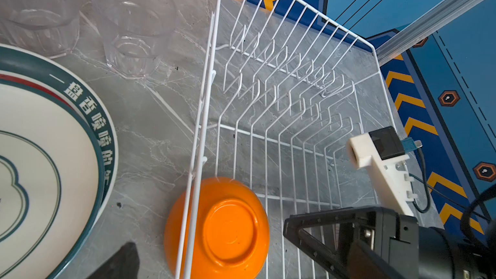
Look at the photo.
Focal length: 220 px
Please report the left/right offset of the dish rack seen at (292, 76) from the gripper. Measure in m. Answer: Right by 0.11 meters.
how far till the fingertips are even with the dish rack seen at (292, 76)
Measure in m. Answer: Approx. 0.40 meters.
What is the current distance between the fingertips and the orange bowl seen at (245, 243)? Measure in m. Answer: Approx. 0.12 meters.
